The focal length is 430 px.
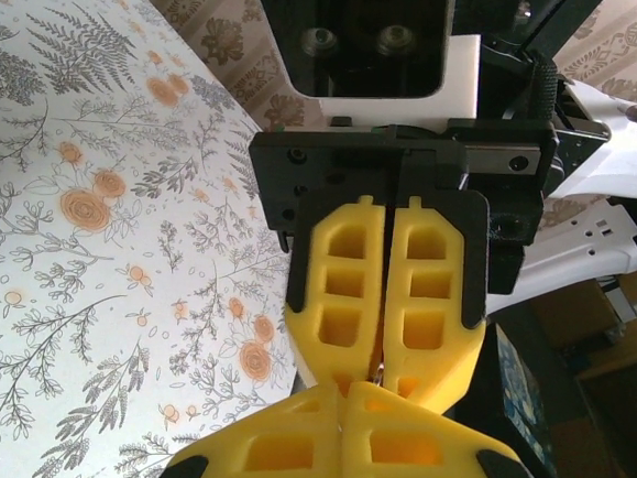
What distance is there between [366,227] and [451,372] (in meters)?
0.04

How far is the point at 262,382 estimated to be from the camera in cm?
41.2

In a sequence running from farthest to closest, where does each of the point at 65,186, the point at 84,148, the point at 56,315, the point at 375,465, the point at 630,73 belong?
the point at 630,73, the point at 84,148, the point at 65,186, the point at 56,315, the point at 375,465

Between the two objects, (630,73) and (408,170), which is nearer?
(408,170)

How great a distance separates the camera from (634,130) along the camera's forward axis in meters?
0.26

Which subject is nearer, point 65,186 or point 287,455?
point 287,455

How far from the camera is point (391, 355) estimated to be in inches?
4.12

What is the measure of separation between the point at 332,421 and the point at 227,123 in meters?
0.57

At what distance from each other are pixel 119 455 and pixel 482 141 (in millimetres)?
294

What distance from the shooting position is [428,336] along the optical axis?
0.365ft

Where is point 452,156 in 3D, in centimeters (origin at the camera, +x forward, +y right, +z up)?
(12.5, 4.0, 2.4)

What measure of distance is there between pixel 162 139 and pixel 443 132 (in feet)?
1.31

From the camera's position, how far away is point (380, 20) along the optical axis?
0.10 m

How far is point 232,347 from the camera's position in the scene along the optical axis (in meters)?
0.40

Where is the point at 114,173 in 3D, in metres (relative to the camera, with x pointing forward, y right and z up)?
(0.399, -0.187, 0.060)

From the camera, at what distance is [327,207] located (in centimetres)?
12.6

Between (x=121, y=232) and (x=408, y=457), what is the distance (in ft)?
1.17

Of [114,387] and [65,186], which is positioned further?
[65,186]

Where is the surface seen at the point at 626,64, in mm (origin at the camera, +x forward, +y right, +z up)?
(578, 426, 241)

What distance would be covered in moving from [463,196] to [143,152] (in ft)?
1.30

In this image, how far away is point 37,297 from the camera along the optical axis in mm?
294

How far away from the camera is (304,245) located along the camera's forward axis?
122 millimetres

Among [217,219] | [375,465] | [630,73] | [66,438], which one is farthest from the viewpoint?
[630,73]
